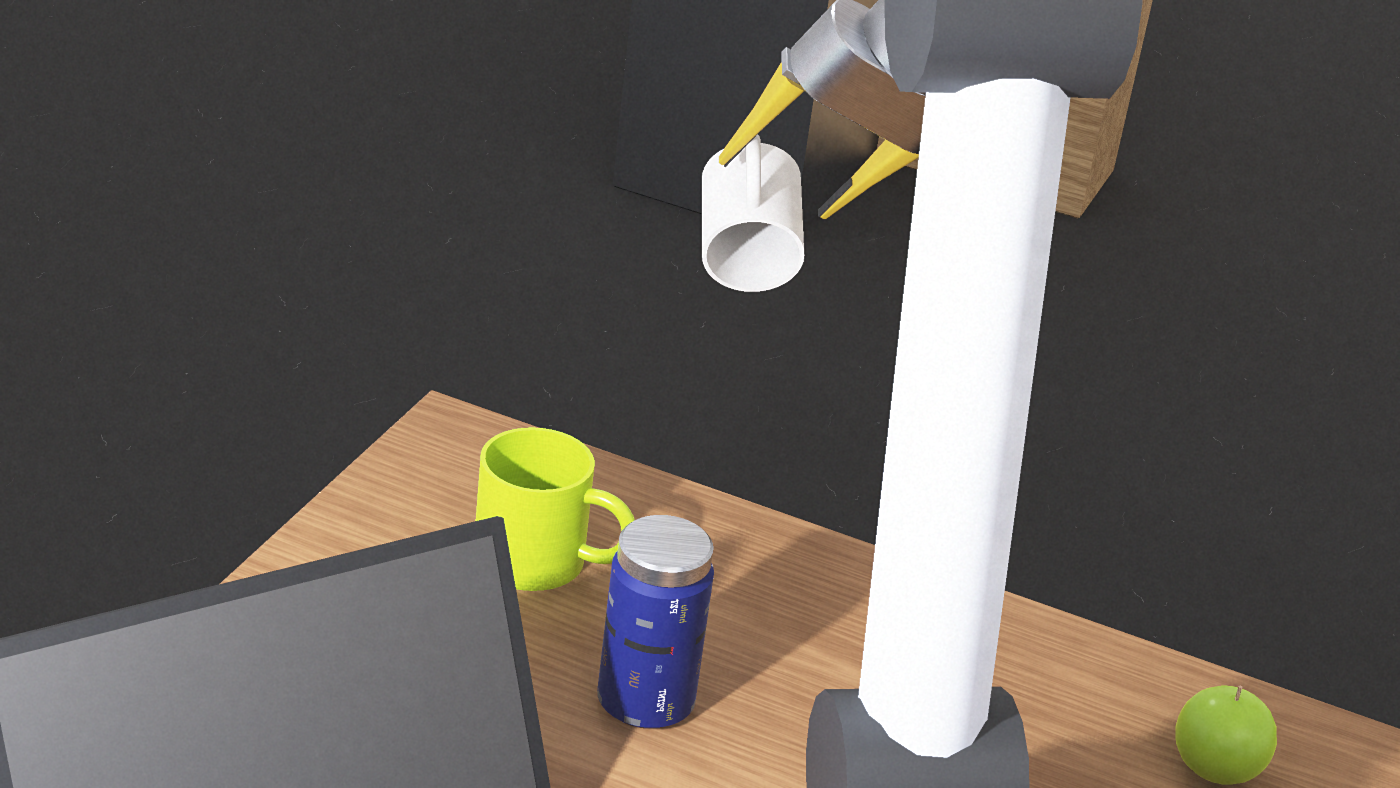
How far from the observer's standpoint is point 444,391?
3085 millimetres

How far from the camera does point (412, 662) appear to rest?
133.6 centimetres

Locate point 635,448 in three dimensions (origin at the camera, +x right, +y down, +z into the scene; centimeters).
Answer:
(-8.1, 6.8, 302.5)

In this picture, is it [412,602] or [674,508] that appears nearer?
[412,602]

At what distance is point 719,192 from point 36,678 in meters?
0.614

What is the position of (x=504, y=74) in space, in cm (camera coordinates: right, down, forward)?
(-31.4, -51.3, 388.3)

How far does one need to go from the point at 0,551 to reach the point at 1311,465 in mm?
1652

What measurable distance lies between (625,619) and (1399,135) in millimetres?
2958

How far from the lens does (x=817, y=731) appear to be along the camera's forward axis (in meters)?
1.309

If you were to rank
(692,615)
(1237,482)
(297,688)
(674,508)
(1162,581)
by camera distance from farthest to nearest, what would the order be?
1. (1237,482)
2. (1162,581)
3. (674,508)
4. (692,615)
5. (297,688)

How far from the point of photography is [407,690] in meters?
1.335

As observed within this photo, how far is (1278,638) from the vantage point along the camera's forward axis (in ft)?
9.323

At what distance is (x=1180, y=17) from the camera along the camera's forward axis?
4.401 m

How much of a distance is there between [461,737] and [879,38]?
20.35 inches

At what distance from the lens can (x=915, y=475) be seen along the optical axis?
121.0cm

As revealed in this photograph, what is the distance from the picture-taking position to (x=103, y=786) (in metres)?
1.252

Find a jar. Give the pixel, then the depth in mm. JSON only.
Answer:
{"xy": [656, 621], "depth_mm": 1434}

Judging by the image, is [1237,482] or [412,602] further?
[1237,482]
